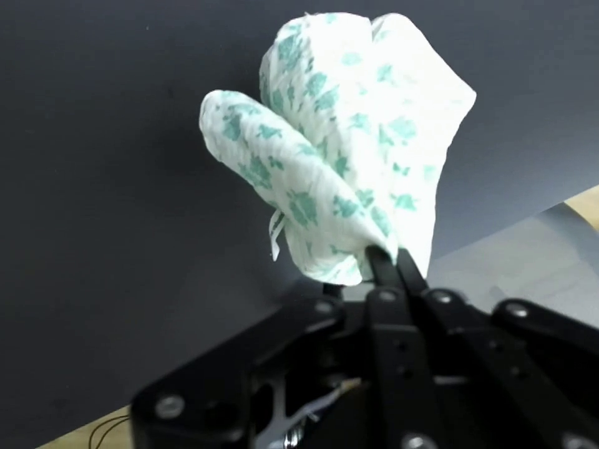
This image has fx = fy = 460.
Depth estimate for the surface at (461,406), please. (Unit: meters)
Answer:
0.089 m.
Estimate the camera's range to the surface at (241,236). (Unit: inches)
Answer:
19.4 in.
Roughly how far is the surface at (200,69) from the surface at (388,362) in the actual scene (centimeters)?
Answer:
34.8 cm.
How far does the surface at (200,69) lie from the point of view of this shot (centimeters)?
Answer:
38.6 cm.
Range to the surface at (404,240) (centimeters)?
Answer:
16.9 cm.
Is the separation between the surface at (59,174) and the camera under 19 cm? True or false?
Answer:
False.
